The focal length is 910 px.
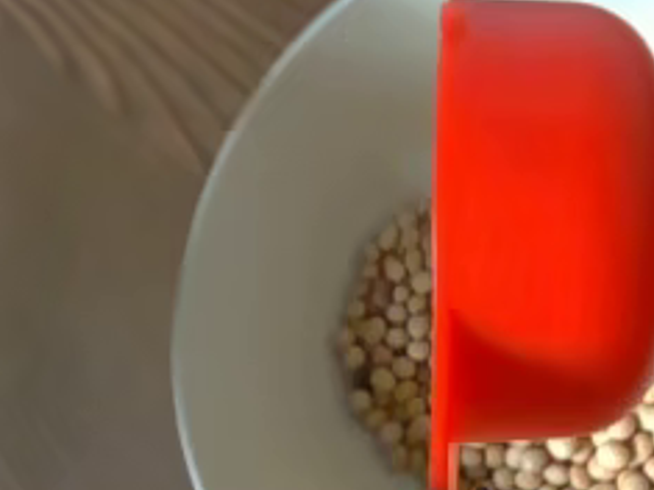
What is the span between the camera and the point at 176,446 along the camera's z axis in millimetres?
358

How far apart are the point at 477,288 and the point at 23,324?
38.0cm

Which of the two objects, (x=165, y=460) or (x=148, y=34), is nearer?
(x=165, y=460)

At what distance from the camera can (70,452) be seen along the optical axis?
0.393 metres

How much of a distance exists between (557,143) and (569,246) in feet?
0.037

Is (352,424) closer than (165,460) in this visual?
Yes

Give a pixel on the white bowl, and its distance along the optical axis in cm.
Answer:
(246, 304), 23.7 cm

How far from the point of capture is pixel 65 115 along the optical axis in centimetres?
46.6

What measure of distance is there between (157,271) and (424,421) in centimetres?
18.4

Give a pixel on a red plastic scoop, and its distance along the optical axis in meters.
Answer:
(555, 193), 0.093 meters

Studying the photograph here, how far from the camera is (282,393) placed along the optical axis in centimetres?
23.6

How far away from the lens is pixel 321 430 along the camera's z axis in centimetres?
23.8

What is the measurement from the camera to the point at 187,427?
215 millimetres

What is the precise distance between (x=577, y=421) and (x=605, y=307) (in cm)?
1.4

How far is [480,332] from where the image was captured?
0.093 metres

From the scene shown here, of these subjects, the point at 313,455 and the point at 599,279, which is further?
the point at 313,455

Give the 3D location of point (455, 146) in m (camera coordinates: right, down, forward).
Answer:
(0.014, -0.010, 0.095)

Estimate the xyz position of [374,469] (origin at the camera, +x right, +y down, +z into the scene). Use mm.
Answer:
(13, 60, 239)

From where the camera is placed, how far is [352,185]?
9.94 inches
